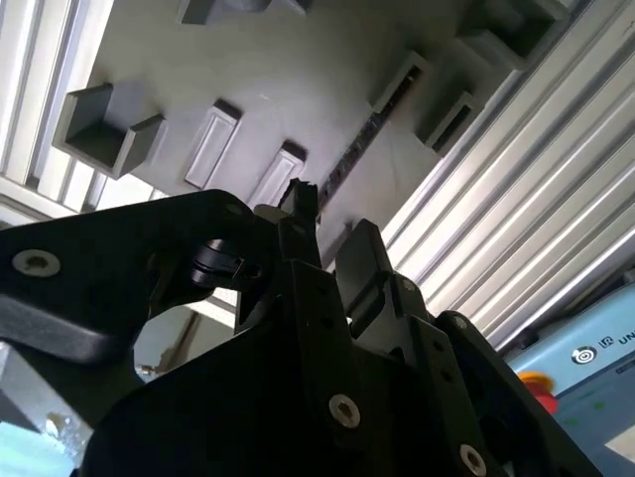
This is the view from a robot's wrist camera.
Need depth of pixel x=177, y=167 from the camera.
Pixel x=177, y=167 sits about 25.4 cm away.

Need depth of pixel x=94, y=178 from the camera.
Pixel x=94, y=178 sits about 27.0 cm away.

Need depth of pixel x=521, y=101 from the camera.
Pixel x=521, y=101 sits about 23.7 cm away.

Need depth of pixel x=528, y=254 from the camera.
Pixel x=528, y=254 sits about 28.8 cm away.

Need depth of pixel x=24, y=72 from the camera.
Pixel x=24, y=72 sits about 23.7 cm away.

Need depth of pixel x=438, y=267 from the camera.
Pixel x=438, y=267 sits about 29.5 cm away.

How far is pixel x=208, y=173 from where the picture was taken?
Roughly 25.1 cm from the viewpoint.

